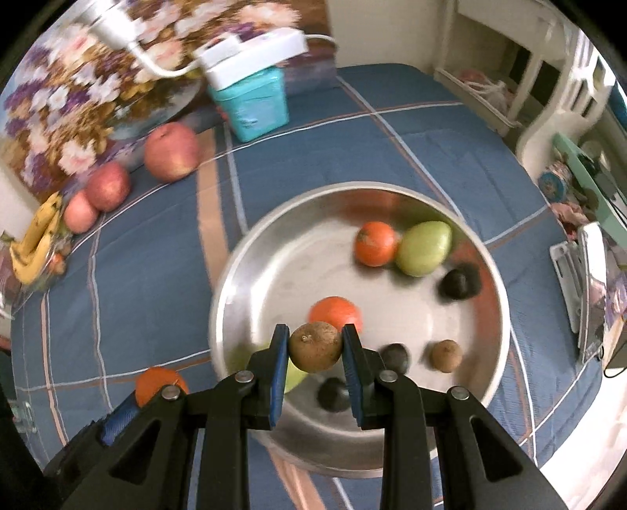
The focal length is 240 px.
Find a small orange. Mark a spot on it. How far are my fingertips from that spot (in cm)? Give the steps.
Where the fingertips would meet: pixel (314, 335), depth ≈ 12.9 cm
Small orange: pixel (375, 241), depth ≈ 17.6 cm
Forward = object depth − fingertip depth = 17.6 − 12.9 = 4.7 cm
Right of the fingertips ≈ 4.6 cm
Down from the fingertips ≈ -5.7 cm
Total distance = √(forward² + right² + down²) = √(4.7² + 4.6² + (-5.7)²) = 8.7 cm
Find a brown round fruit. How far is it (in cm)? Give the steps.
Location: (314, 346)
Edge pixels: (312, 322), (318, 371)
Size in pixels = √((318 − 312)² + (371 − 322)²) = 49 px
Actual size ≈ 2.4 cm
Depth = focal length × actual size ÷ size in pixels = 240 × 2.4 ÷ 49 = 11.8 cm
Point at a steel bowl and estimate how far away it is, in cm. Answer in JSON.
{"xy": [294, 259], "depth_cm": 20.8}
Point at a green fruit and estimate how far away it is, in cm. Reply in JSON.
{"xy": [425, 245], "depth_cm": 17.0}
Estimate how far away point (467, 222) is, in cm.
20.5
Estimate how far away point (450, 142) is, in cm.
24.3
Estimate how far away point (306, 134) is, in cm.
26.1
